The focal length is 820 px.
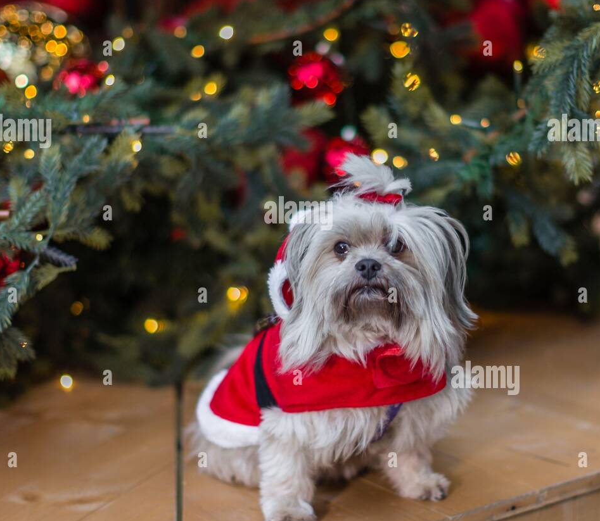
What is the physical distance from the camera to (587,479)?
1.72m

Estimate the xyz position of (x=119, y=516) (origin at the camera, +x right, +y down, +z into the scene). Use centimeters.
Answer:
(-36, 51, 165)

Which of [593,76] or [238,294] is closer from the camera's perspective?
[593,76]

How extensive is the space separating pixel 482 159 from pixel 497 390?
2.21ft

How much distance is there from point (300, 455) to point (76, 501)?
0.50 metres

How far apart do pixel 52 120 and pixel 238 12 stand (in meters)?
0.72

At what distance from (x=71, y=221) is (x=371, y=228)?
0.71 metres

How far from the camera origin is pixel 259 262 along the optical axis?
2331 mm

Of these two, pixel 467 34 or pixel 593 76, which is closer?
pixel 593 76

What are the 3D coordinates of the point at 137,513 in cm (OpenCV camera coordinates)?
(-33, 51, 166)

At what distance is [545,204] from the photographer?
215 cm

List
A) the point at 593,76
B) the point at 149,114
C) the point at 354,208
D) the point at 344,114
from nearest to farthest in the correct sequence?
the point at 354,208, the point at 593,76, the point at 149,114, the point at 344,114

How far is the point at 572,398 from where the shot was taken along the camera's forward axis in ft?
7.13

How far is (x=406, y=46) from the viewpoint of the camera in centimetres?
235

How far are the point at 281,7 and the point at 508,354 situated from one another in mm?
1259

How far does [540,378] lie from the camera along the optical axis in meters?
2.32

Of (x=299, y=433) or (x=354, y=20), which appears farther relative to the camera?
(x=354, y=20)

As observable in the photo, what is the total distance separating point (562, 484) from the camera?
1696 millimetres

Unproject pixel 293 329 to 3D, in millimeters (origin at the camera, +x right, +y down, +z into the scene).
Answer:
(-12, 123, 1458)

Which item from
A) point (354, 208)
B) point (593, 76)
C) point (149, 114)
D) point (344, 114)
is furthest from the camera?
point (344, 114)

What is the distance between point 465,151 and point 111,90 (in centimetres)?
87

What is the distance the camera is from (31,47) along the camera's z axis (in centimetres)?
231

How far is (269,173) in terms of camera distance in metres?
2.21
